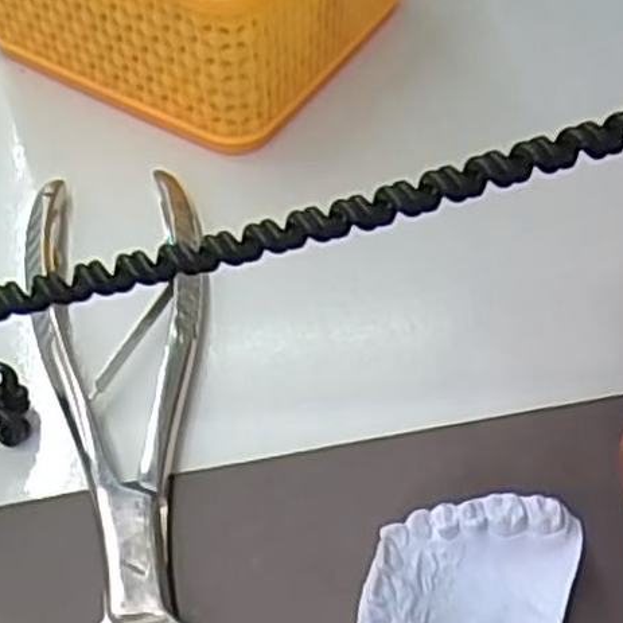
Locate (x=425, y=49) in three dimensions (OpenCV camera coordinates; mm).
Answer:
(48, -107, 400)

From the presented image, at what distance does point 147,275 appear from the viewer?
0.23 m

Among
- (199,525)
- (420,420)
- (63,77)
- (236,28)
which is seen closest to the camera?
(199,525)

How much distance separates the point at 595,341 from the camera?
0.30m

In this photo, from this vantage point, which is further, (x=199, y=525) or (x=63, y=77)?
(x=63, y=77)

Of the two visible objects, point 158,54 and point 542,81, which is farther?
point 542,81

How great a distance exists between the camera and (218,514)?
25.7cm

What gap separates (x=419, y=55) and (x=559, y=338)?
152 mm

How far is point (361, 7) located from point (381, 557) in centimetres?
23.1

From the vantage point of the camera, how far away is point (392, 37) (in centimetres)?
39.7

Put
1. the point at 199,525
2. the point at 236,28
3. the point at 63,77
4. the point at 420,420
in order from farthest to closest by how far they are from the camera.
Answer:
the point at 63,77 → the point at 236,28 → the point at 420,420 → the point at 199,525

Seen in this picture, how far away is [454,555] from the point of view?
9.40 inches

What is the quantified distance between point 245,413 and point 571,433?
0.10 meters

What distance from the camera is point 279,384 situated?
287mm

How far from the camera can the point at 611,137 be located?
0.21 metres

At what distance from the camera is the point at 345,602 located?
24.0 centimetres

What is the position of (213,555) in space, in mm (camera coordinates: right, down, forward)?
(-27, 66, 249)

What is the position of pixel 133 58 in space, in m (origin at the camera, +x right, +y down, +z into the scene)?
(-0.061, -0.087, 0.341)

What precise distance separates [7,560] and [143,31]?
7.08 inches

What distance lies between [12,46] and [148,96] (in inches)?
2.53

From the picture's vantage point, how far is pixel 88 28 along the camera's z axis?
1.127 ft

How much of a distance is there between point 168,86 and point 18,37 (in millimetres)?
70
